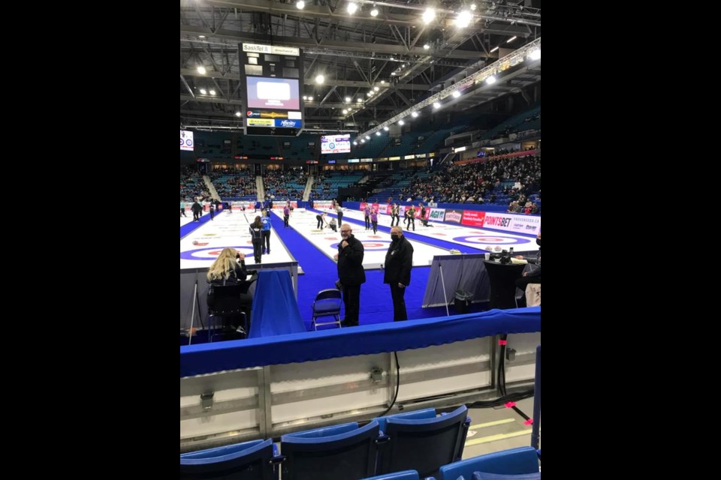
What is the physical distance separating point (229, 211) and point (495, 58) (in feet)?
86.8

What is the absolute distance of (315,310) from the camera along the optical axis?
583 centimetres

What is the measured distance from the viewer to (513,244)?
1265 cm

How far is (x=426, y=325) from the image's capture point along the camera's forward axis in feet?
11.3

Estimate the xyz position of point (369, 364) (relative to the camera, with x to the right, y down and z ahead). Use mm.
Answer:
(96, 1272, 3711)

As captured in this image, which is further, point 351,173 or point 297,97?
point 351,173

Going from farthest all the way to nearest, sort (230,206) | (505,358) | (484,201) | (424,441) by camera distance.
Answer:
(230,206)
(484,201)
(505,358)
(424,441)

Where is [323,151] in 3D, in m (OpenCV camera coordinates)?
(-2.75, -6.52, 26.94)

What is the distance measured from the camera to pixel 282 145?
56.0m

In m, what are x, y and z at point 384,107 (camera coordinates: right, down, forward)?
(2.17, -11.81, 32.50)

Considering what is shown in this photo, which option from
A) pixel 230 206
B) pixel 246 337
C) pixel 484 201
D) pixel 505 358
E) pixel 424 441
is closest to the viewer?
pixel 424 441

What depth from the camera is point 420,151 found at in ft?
154

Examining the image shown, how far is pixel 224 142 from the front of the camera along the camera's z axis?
175ft

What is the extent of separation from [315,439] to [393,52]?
681 inches

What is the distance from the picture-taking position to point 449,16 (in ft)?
42.8

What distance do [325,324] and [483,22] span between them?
1422cm

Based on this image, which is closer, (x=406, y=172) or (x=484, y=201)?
(x=484, y=201)

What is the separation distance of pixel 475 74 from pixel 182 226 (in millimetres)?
17017

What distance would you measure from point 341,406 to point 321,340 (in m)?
0.91

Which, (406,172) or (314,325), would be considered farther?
(406,172)

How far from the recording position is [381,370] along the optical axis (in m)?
3.71

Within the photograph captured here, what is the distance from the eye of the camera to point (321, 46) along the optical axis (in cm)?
1539

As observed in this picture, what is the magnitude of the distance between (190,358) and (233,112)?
39.7 metres
